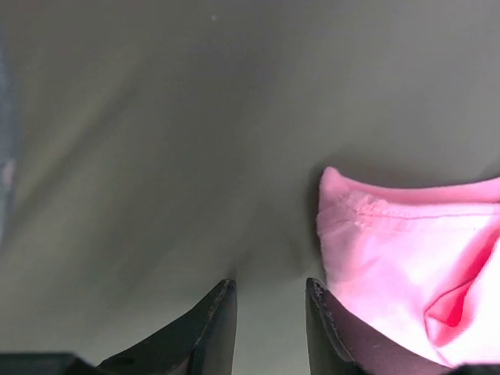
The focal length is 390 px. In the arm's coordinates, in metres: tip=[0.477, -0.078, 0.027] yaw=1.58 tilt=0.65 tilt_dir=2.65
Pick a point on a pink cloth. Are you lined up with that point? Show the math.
Pink cloth: at (464, 277)
Going straight down, the gripper lands at: (264, 282)
Offset right in the picture ≈ 0.084 m
Offset up in the picture ≈ -0.004 m
Picture right, in the arm's axes = (cos(yaw), sin(yaw)) = (cos(1.58), sin(1.58)) = (-0.009, 1.000)
Picture up, in the arm's axes = (-sin(yaw), cos(yaw)) = (-1.000, -0.009)
Move = offset right × picture right + offset up × picture up = 0.084 × (-0.009, 1.000) + (-0.004) × (-1.000, -0.009) = (0.003, 0.084) m
New position = tip + move = (0.477, -0.078) + (0.003, 0.084) = (0.480, 0.006) m
Length of the move = √(0.003² + 0.084²) = 0.084 m
Lined up (within 0.02 m)? 0.084 ≥ 0.02, so no
